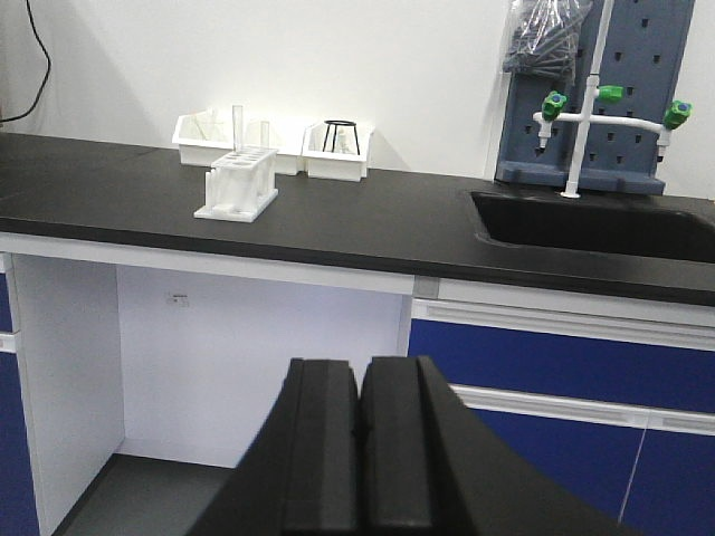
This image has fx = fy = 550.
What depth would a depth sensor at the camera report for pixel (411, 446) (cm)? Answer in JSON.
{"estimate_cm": 8.9}

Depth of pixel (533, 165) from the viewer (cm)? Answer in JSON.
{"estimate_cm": 145.2}

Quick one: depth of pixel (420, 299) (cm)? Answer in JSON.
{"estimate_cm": 86.4}

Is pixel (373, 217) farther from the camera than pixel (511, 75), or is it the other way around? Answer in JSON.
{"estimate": "pixel (511, 75)"}

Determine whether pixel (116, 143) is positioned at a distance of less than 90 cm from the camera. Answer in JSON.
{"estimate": false}

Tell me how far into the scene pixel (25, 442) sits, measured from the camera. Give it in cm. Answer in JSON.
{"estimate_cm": 104.2}

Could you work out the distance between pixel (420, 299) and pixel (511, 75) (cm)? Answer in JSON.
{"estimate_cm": 81.7}

